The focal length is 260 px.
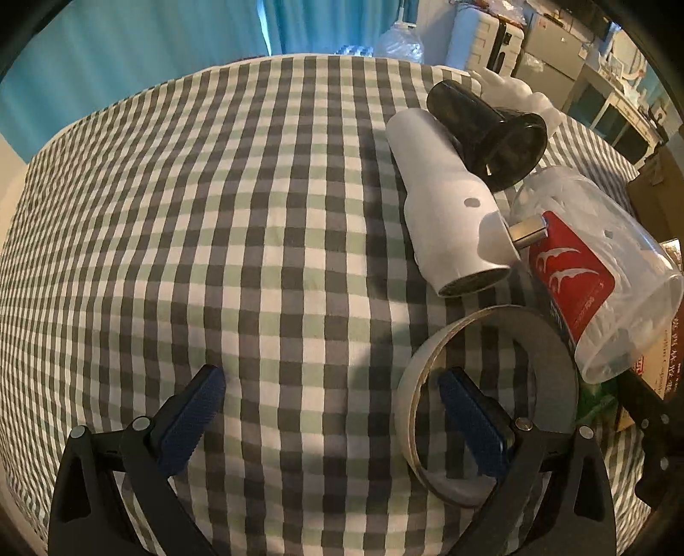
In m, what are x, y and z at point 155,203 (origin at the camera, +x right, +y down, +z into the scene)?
(-0.092, -0.047, 0.110)

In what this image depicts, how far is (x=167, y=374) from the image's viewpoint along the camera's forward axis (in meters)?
0.09

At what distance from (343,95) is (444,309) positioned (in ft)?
0.45

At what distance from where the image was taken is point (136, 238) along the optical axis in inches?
4.09

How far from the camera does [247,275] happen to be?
0.314 ft

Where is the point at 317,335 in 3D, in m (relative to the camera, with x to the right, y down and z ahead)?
(-0.005, 0.015, 0.090)

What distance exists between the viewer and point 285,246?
99 millimetres

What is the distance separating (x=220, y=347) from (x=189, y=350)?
0.045ft

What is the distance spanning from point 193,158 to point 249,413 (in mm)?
131

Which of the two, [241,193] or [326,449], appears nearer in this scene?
[326,449]

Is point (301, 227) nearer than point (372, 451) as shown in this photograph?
No

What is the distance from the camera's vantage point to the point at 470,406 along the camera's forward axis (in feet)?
0.24

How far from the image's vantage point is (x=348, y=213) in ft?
0.34

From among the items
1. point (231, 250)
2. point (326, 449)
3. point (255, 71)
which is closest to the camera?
point (326, 449)

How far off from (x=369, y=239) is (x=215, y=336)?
0.07 meters

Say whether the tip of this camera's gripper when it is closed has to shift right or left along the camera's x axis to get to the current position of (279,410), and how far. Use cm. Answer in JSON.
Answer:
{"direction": "left", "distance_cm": 1.7}

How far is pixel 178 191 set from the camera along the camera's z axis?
111 mm

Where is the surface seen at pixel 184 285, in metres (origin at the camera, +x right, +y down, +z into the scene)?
(-0.060, -0.003, 0.095)

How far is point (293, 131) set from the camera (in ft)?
0.39

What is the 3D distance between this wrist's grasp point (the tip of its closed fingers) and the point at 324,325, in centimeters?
4.6

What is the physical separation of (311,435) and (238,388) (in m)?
0.03

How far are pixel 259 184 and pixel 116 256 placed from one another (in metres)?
0.09

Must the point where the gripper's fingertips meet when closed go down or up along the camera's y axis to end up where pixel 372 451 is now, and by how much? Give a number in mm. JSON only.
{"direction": "down", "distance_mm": 20}

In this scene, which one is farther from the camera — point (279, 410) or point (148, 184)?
point (148, 184)

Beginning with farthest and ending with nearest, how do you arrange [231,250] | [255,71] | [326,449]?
1. [255,71]
2. [231,250]
3. [326,449]

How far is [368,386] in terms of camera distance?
0.09m

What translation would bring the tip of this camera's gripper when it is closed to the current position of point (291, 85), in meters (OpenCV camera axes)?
(-0.027, -0.173, 0.004)
